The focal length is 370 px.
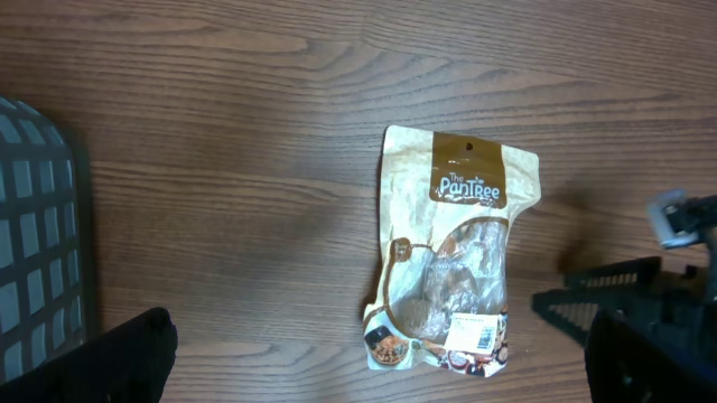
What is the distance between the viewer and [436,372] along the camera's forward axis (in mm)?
374

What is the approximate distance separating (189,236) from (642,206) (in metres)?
0.45

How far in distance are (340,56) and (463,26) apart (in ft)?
0.38

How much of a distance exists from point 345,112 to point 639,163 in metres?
0.30

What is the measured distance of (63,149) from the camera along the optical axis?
275 mm

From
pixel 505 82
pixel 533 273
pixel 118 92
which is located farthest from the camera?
pixel 533 273

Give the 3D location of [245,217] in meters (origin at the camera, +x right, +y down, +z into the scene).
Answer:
(-0.104, 0.014, 0.330)

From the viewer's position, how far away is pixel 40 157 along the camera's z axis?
0.24 metres

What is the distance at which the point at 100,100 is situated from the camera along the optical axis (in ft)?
0.99

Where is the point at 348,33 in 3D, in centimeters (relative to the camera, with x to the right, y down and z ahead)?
(-1.0, -14.9, 31.9)

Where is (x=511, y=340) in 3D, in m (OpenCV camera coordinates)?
(0.158, 0.145, 0.380)

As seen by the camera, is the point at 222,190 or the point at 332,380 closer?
the point at 222,190

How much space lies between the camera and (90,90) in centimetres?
30.1

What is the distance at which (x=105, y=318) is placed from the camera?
1.074 feet

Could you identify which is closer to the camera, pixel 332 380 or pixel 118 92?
pixel 118 92

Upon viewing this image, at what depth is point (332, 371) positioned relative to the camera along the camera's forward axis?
0.36 m

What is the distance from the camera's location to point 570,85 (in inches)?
13.75

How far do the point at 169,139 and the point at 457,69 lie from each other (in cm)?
26.4

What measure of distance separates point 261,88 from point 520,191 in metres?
0.25

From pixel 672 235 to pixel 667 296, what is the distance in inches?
1.67

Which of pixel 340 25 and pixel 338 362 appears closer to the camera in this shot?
pixel 340 25

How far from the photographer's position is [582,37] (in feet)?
1.13

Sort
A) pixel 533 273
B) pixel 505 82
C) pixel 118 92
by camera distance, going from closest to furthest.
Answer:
pixel 118 92 < pixel 505 82 < pixel 533 273
